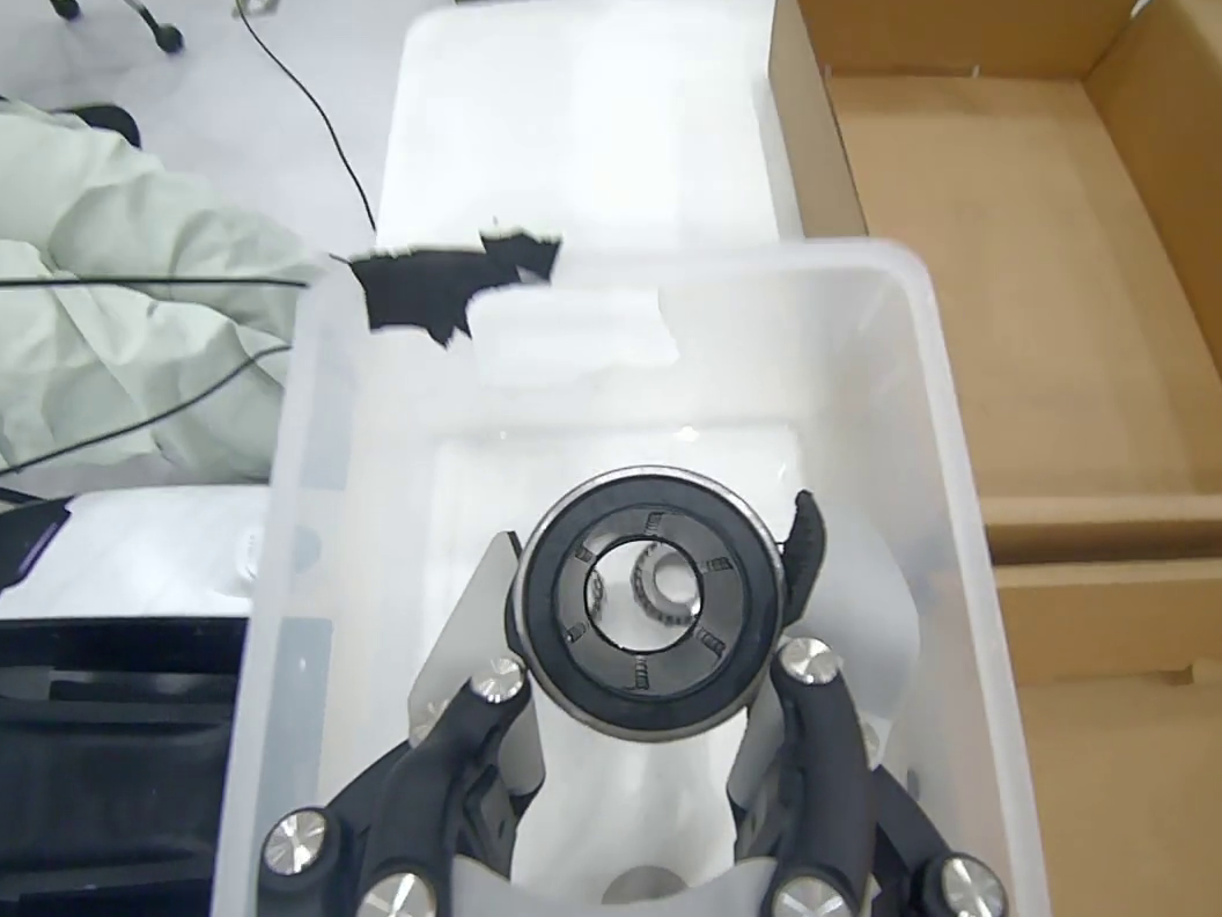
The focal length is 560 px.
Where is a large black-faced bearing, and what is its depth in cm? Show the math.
Position in the image: (681, 689)
Opposite edges: (603, 730), (692, 473)
Size in the image = sqrt((692 - 603)^2 + (730 - 473)^2) = 272 px
True size ≈ 5.2 cm
Distance = focal length * true size / size in the image = 560 * 5.2 / 272 = 10.7 cm
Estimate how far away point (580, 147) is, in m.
0.314
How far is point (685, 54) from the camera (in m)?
0.332
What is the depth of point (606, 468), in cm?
25.2
